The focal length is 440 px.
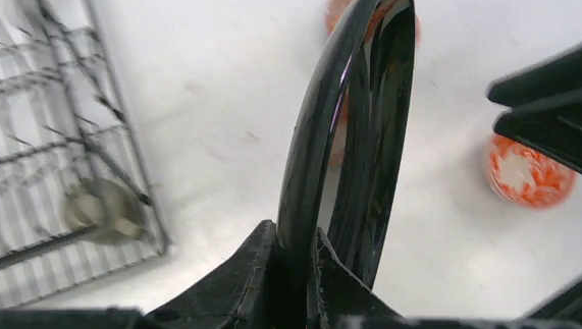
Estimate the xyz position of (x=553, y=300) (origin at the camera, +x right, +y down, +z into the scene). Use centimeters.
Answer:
(33.2, 17.2, 53.2)

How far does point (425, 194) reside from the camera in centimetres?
55.0

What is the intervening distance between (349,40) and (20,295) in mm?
485

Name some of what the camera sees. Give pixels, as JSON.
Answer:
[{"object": "glossy black round plate", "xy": [358, 107]}]

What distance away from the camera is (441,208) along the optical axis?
1.797 feet

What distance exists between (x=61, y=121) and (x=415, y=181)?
1.388 ft

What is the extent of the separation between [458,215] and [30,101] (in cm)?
52.4

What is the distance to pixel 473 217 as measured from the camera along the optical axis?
0.549m

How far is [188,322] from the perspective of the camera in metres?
0.068

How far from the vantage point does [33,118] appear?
50.2 cm

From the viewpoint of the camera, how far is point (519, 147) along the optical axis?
556 mm

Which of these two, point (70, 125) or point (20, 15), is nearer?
point (70, 125)

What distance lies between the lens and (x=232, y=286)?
0.088 metres

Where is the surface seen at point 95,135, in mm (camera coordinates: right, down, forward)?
(-220, -32, 506)

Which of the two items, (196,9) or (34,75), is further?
(196,9)

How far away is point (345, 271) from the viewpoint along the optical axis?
0.319ft

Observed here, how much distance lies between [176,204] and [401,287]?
11.07 inches
